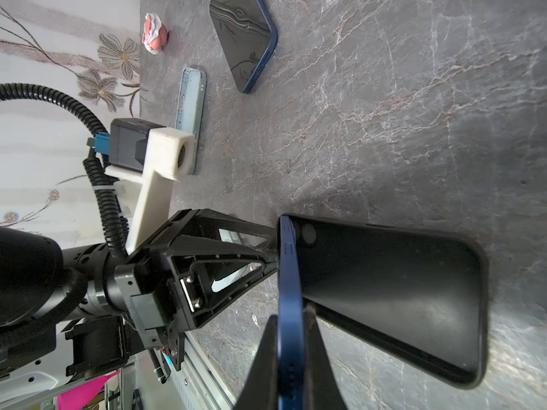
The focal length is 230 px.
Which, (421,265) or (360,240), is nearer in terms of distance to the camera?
(421,265)

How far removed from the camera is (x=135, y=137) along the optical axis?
6.33 inches

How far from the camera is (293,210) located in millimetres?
212

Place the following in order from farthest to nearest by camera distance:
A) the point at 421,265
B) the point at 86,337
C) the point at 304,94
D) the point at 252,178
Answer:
1. the point at 86,337
2. the point at 252,178
3. the point at 304,94
4. the point at 421,265

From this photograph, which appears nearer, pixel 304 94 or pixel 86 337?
pixel 304 94

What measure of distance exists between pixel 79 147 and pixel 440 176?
79.5 cm

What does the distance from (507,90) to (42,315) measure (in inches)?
12.26

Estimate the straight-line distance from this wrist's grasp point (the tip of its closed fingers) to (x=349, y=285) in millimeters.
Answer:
83

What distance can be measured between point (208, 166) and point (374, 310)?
0.277 metres

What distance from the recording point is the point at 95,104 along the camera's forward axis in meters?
0.641

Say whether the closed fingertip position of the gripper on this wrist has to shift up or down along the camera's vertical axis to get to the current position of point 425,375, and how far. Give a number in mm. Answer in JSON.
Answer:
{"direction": "down", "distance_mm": 47}

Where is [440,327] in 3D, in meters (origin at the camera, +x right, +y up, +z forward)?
(0.092, -0.063, 0.122)

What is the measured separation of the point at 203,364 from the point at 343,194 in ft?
1.171

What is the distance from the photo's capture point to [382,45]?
0.142 metres

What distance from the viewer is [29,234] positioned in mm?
171

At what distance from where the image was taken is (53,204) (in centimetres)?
62.8

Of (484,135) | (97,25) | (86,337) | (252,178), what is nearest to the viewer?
(484,135)

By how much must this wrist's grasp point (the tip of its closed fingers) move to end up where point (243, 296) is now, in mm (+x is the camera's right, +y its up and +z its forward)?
(-41, -54, 187)

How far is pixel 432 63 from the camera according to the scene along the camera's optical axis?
121 mm

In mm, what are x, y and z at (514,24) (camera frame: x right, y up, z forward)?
(111, 78, 95)

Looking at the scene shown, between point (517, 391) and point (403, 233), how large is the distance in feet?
0.268

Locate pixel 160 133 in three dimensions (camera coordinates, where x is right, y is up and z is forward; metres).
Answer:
(-0.075, 0.046, 0.160)

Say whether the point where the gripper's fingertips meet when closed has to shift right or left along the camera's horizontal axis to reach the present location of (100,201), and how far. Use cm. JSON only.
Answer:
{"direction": "left", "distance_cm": 12.5}

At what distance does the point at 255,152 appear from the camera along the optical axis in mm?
253

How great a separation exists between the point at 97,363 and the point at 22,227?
1.385 feet

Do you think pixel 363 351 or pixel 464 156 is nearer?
pixel 464 156

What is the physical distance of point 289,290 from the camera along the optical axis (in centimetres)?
8.7
